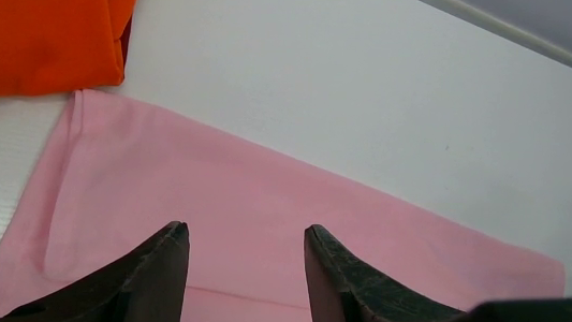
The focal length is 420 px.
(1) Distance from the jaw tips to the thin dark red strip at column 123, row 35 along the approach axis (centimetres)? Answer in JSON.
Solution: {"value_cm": 23.9}
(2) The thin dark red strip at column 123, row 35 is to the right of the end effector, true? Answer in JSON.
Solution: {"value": false}
